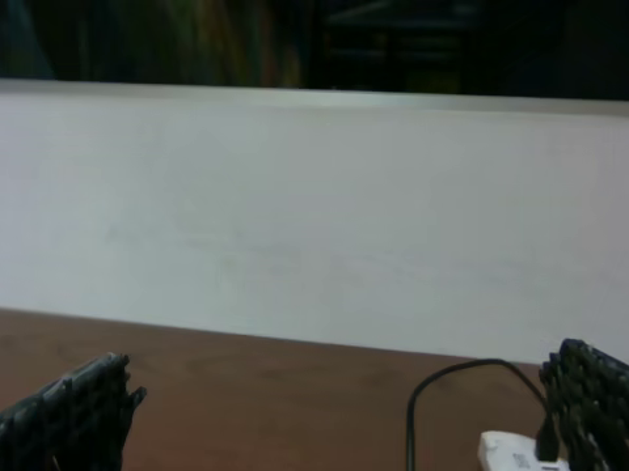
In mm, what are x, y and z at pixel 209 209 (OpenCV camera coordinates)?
(-157, -38, 642)

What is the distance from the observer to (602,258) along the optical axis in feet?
1.901

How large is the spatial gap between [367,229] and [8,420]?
56.3cm

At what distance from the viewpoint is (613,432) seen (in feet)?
0.216

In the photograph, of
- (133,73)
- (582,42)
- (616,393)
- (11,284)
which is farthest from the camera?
(11,284)

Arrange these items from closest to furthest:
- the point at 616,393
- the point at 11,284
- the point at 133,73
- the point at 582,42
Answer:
the point at 616,393
the point at 582,42
the point at 133,73
the point at 11,284

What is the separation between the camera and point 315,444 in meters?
0.446

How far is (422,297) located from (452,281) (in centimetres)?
4.9

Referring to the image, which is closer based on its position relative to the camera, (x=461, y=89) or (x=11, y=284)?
(x=461, y=89)

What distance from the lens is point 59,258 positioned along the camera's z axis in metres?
0.693

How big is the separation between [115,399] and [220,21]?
0.627 m

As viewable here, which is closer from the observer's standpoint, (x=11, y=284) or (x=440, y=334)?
(x=440, y=334)

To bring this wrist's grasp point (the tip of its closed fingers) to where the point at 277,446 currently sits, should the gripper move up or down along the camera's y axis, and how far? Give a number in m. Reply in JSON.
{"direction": "down", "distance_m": 0.185}

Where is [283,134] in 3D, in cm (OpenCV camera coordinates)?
(-4.3, -14.4, 60.4)

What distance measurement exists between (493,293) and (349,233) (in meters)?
0.227

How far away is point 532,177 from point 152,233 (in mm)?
561

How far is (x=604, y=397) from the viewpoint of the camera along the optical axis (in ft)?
0.237

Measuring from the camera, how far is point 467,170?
1.906 ft

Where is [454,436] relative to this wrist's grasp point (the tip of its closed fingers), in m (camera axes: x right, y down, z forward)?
(0.151, 0.187, 0.367)

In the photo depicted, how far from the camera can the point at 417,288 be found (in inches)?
24.60

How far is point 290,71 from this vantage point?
2.010ft

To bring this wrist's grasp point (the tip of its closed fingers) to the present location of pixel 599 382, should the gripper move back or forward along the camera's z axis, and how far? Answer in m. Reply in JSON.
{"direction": "back", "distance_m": 0.021}

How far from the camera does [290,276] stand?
64.7 centimetres

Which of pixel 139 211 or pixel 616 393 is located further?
pixel 139 211

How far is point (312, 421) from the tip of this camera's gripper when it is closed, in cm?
42.6

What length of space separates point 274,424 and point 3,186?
0.571m

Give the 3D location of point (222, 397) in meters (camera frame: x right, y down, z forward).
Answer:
(-0.112, 0.198, 0.523)
